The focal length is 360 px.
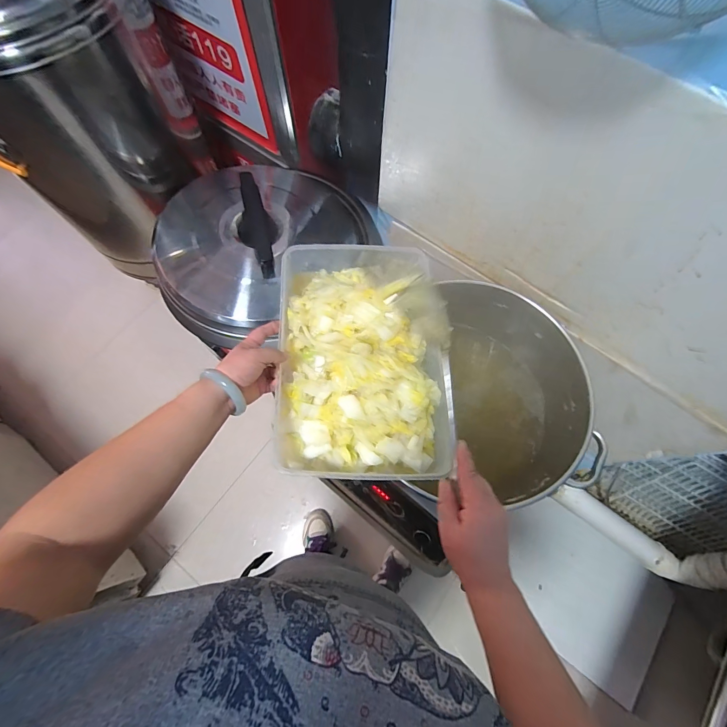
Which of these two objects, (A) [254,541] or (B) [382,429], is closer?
(B) [382,429]

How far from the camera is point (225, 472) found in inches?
53.20

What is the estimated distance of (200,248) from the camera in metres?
0.853

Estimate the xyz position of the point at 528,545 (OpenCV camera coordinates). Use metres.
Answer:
(0.580, 0.637, 1.249)

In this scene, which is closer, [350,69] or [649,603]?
[350,69]

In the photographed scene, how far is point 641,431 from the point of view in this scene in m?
0.802

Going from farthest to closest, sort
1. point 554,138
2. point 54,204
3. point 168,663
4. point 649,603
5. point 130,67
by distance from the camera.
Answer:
point 649,603, point 54,204, point 130,67, point 554,138, point 168,663

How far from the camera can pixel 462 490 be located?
1.283 feet

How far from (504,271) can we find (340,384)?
428mm

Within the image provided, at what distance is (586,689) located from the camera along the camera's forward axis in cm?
115.6

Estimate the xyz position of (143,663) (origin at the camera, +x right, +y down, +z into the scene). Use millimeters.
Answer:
(-114, 156, 185)

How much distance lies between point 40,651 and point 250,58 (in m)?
0.935

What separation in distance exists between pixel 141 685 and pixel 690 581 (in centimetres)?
134.6

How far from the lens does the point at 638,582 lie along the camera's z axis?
116.1cm

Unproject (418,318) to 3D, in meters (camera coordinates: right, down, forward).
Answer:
(0.063, -0.051, 0.405)

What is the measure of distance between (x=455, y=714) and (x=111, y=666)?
190mm

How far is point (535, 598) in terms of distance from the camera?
4.015 feet

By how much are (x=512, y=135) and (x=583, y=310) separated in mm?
333

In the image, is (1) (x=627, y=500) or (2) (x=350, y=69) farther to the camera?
(1) (x=627, y=500)

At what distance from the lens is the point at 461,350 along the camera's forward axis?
0.804m

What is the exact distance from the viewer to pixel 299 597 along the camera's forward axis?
251mm

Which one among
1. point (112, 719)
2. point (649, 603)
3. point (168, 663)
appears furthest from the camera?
point (649, 603)

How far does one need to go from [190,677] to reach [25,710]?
0.066 m
